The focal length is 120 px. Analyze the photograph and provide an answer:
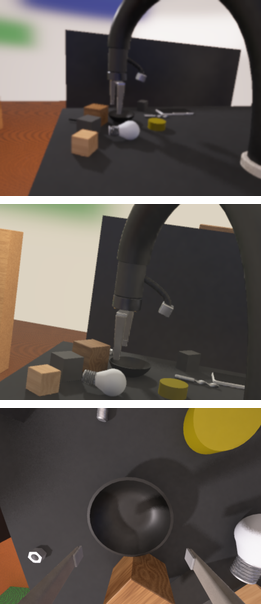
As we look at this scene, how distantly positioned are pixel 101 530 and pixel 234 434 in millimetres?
162

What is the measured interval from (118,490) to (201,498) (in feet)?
0.335

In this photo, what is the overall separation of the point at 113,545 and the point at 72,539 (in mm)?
73

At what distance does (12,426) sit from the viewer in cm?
13.7

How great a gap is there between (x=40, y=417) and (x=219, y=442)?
7.23 inches

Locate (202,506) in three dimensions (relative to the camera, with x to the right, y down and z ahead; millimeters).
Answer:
(91, 1, 144)

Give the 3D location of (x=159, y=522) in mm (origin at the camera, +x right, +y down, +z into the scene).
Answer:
(35, 21, 143)

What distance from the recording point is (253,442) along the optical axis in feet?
0.395

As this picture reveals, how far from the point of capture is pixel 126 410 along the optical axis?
0.402 feet

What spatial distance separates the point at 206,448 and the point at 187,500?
5.9cm

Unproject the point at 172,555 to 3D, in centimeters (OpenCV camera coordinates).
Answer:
(6.3, 7.4, 16.9)

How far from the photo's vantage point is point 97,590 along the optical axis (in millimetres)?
205

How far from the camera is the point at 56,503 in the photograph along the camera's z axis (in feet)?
0.527

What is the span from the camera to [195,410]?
9.7cm

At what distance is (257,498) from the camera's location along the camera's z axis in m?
0.136

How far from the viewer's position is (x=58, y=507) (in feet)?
0.532

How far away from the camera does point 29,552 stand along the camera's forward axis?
0.178 metres

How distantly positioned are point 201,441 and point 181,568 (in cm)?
17.1
